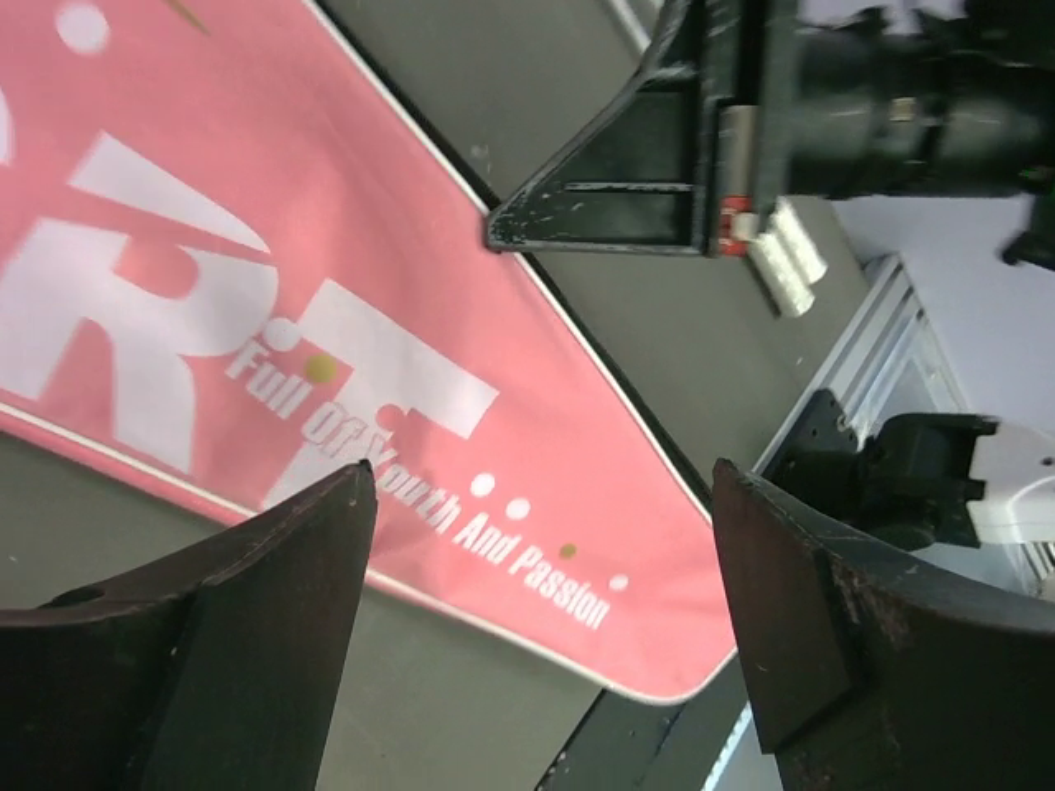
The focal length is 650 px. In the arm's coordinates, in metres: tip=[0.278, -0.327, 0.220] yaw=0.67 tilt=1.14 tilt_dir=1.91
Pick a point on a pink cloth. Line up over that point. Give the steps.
Pink cloth: pixel (254, 297)
Where the gripper would land: (307, 491)
Offset right in the image ≈ -0.043 m
Offset up in the image ≈ 0.073 m
Image right, in the arm's axes = (cos(yaw), sin(yaw)) = (cos(0.67), sin(0.67)) = (0.784, 0.621)
Image up, in the arm's axes = (-sin(yaw), cos(yaw)) = (-0.621, 0.784)
Move = offset right * image right + offset up * image up = -0.043 * (0.784, 0.621) + 0.073 * (-0.621, 0.784) = (-0.079, 0.031) m
Goal = tip + move = (0.278, -0.327) + (-0.079, 0.031) = (0.199, -0.296) m
Distance to move = sqrt((-0.079)^2 + 0.031^2) = 0.085 m
Already lined up (within 0.02 m)? 0.085 >= 0.02, so no
